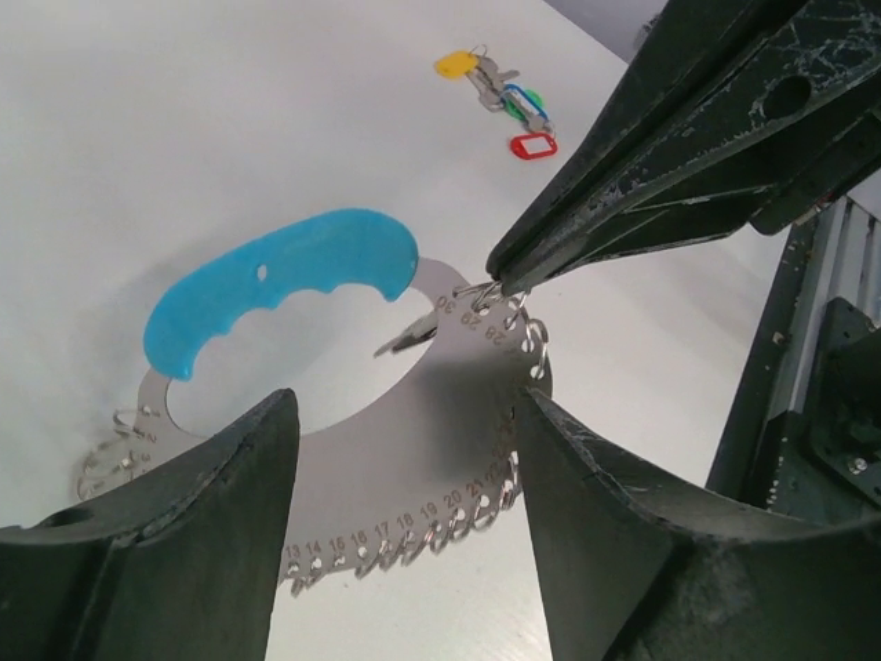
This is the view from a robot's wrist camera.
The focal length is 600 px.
If a wipe transition reveals the image starting from the left edge, is the gripper revealed after or before the red tag at (532, 146)?
Before
Suppose the image is mirrored top-to-bottom; is the bright blue plastic segment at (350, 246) then positioned lower in it than the red tag at (532, 146)?
No
If the red tag at (532, 146) drifted to the left in the image, would it gain clearance from the bright blue plastic segment?
No
